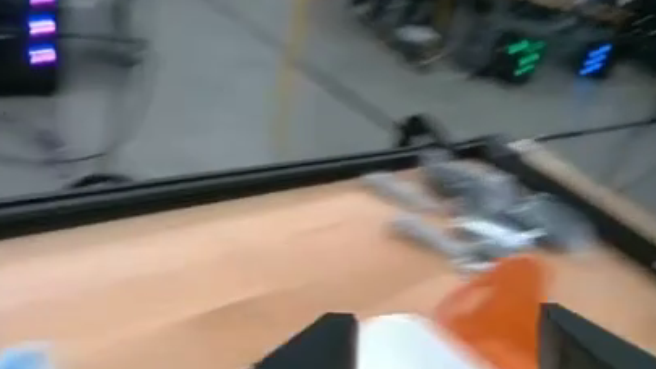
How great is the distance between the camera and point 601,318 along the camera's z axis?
18.29 inches

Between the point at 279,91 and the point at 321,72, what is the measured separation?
1.895ft

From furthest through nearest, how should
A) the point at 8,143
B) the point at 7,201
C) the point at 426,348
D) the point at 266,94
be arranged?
1. the point at 266,94
2. the point at 8,143
3. the point at 7,201
4. the point at 426,348

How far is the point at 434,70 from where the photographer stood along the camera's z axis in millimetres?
4314

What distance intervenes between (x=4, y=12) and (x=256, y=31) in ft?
6.174

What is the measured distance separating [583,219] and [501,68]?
4362 millimetres

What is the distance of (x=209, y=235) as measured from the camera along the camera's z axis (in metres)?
0.422

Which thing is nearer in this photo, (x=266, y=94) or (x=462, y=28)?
(x=266, y=94)

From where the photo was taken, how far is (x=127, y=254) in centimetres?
38.1

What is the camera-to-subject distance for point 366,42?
14.666ft

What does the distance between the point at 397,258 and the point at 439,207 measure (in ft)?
0.395

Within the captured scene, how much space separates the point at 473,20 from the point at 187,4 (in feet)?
7.940

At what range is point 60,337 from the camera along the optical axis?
310 mm

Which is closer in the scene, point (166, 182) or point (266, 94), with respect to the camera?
point (166, 182)

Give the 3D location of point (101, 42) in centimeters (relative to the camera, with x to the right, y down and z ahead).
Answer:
(-116.8, -72.9, 297.7)

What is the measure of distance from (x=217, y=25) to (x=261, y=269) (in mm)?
3594

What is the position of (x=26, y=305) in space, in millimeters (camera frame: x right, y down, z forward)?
(-174, 71, 323)

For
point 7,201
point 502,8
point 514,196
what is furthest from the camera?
point 502,8

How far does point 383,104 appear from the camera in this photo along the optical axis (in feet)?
10.844

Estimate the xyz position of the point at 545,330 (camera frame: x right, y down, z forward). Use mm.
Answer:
(41, 28, 92)

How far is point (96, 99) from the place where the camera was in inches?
95.45

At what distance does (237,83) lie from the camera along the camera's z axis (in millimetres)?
2961

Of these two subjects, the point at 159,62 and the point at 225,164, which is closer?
the point at 225,164
